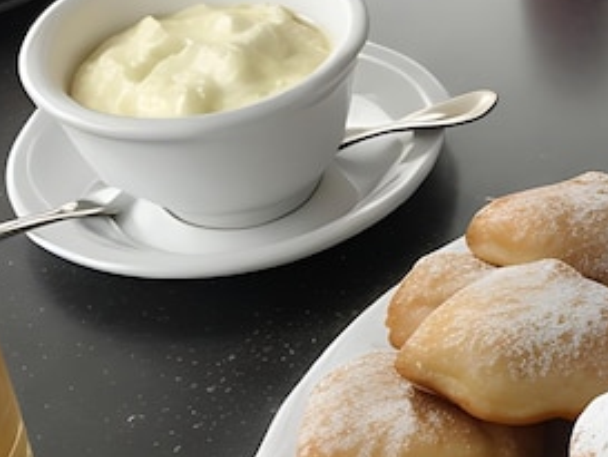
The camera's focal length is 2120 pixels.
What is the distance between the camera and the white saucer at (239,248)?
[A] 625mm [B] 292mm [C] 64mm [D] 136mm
A
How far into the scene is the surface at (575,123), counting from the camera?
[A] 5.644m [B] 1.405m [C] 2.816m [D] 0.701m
D
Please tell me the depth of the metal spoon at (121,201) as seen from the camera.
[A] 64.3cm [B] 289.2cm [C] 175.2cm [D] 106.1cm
A
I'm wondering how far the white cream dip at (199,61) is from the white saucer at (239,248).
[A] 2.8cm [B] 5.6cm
B
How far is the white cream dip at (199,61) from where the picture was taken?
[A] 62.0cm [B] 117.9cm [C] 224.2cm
A
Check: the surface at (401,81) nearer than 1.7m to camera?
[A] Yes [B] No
A
